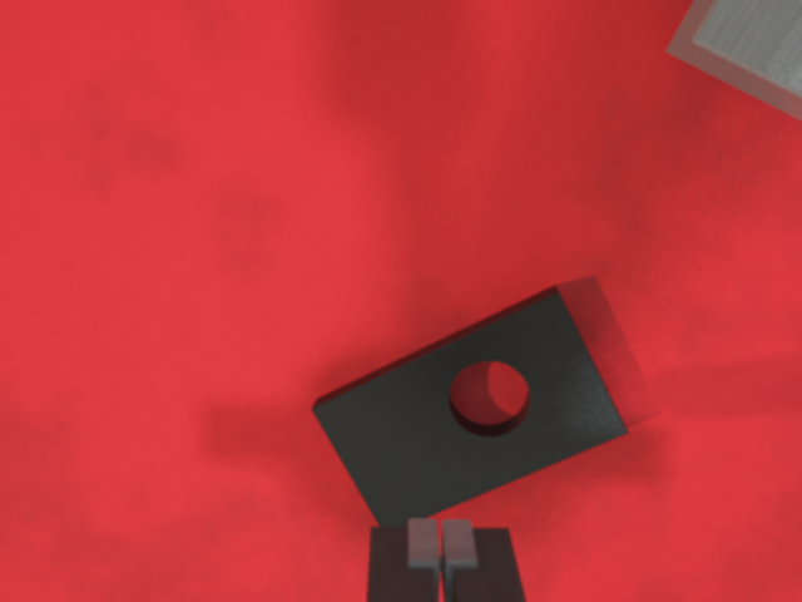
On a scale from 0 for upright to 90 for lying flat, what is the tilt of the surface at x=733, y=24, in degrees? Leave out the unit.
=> 90
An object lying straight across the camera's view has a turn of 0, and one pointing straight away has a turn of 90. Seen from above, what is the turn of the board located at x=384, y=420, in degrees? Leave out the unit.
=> 28
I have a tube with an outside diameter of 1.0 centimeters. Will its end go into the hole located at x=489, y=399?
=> yes
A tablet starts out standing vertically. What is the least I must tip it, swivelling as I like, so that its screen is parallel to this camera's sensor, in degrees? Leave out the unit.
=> 75
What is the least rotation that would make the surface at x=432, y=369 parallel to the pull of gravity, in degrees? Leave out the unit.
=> 90
